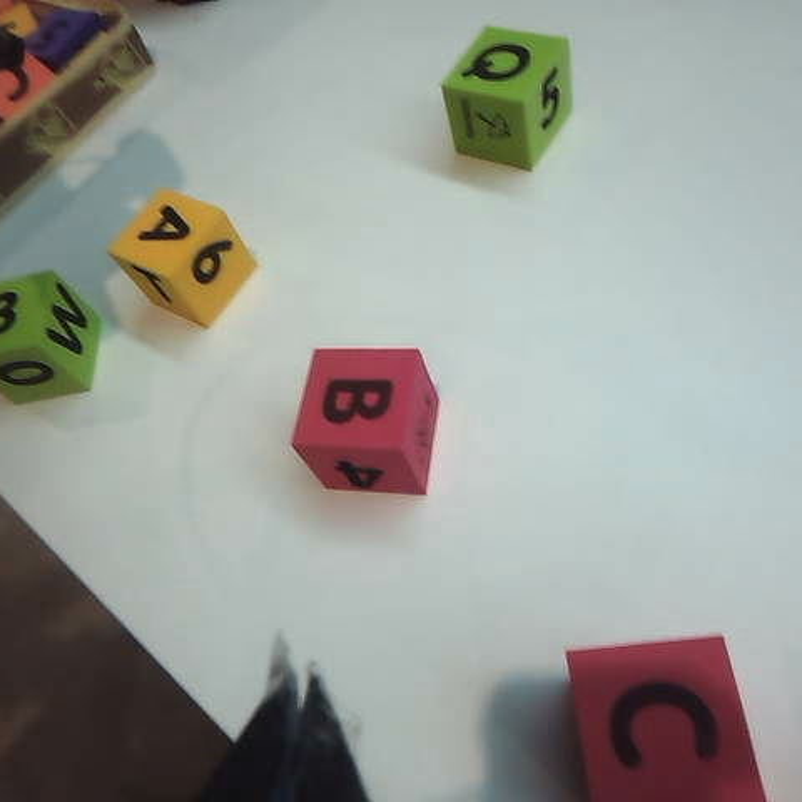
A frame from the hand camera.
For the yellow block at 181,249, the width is 0.068 m.
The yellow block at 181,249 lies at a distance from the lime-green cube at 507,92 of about 0.192 m.
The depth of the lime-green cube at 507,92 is 0.402 m.
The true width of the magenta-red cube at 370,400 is 0.064 m.
